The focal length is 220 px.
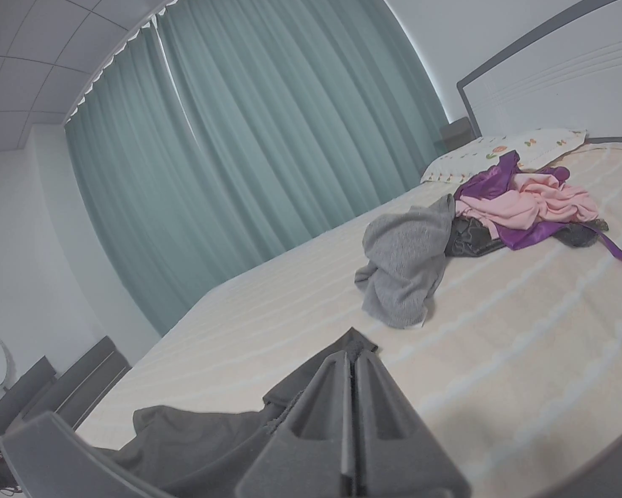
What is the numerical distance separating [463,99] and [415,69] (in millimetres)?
500

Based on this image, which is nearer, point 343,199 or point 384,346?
point 384,346

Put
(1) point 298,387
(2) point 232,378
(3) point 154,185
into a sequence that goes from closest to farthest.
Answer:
1. (1) point 298,387
2. (2) point 232,378
3. (3) point 154,185

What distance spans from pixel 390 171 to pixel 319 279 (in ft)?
3.72

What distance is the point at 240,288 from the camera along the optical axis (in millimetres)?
1027

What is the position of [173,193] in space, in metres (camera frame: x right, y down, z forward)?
(-1.141, -0.436, 1.648)

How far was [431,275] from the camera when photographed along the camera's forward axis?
311 mm

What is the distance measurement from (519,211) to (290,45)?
5.665ft

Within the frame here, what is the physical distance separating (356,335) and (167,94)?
2.13 meters

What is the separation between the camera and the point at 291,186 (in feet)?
5.00

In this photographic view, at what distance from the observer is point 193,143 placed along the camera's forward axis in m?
1.50

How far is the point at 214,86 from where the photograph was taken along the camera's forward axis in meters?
1.34

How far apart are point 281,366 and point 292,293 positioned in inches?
11.39

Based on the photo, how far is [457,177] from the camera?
28.21 inches

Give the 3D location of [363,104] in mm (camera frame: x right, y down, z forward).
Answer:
(327, -976, 1278)

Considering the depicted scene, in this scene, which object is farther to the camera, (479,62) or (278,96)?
(278,96)

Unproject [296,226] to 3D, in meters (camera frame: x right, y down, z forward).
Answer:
(-0.106, -0.163, 1.602)

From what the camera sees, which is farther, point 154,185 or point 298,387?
point 154,185

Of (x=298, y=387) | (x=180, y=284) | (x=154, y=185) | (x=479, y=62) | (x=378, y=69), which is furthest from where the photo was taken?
(x=180, y=284)

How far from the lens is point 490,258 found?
287mm

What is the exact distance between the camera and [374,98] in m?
1.26

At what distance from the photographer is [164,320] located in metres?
2.15

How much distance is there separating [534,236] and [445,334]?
23.7 cm
